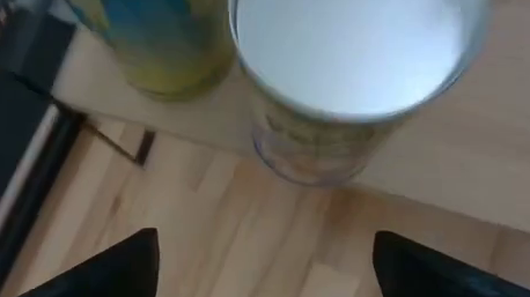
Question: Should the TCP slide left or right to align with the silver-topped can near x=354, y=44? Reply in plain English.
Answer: To bring the tool in line with the silver-topped can near x=354, y=44, nudge it right.

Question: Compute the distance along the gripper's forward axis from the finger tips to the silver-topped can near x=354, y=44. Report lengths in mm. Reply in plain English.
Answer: Counting only the direction the gripper points, the silver-topped can near x=354, y=44 is ahead of the jaw tips by 6 mm.

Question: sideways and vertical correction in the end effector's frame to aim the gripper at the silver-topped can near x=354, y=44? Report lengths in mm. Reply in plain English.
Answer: To center the silver-topped can near x=354, y=44 on the tool axis, the gripper moves 19 mm to the right and 57 mm up.

